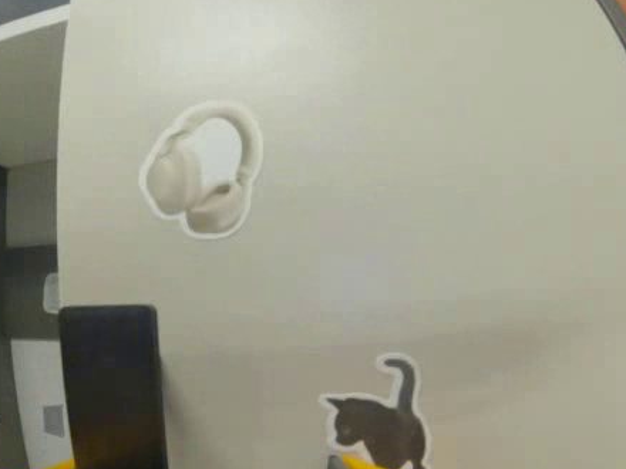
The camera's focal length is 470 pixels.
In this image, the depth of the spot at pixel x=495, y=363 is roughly 0.14 m.
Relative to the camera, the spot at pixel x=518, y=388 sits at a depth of 0.14 m.
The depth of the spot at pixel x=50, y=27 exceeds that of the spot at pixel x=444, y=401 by 0.05 m.
